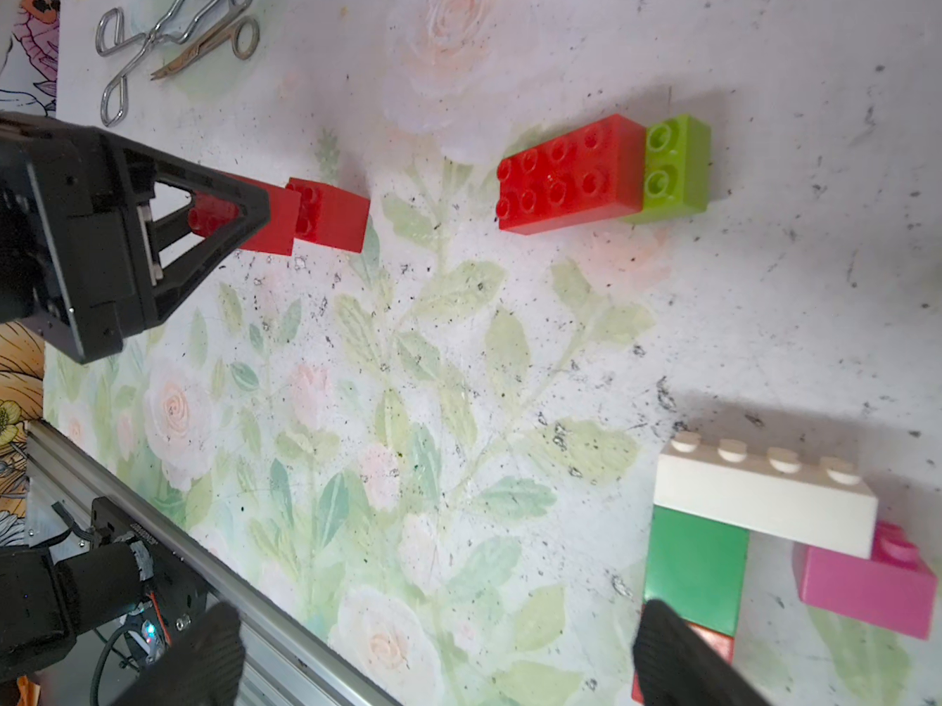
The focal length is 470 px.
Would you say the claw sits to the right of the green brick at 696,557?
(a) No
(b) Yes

(a)

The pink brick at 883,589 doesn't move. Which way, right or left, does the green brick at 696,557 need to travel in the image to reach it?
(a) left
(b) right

(b)

